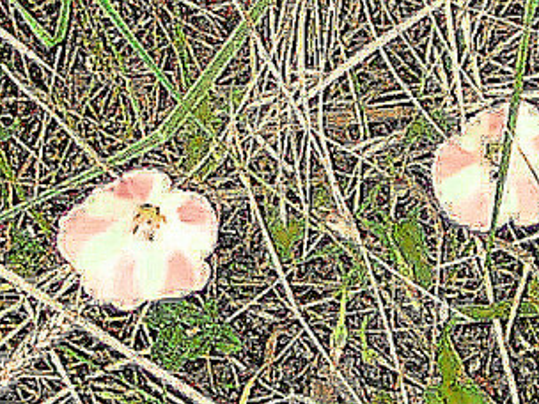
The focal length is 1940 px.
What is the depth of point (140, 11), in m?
0.36
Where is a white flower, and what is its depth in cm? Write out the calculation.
Pixel: (139, 240)
Endpoints: (57, 247), (217, 233)
Size in the image = sqrt((217 - 57)**2 + (247 - 233)**2) = 161 px
Actual size ~ 2.5 cm
Depth = focal length * actual size / size in the image = 1940 * 2.5 / 161 = 30.1 cm
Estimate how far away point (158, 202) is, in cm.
30.4
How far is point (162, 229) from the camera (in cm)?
30.5
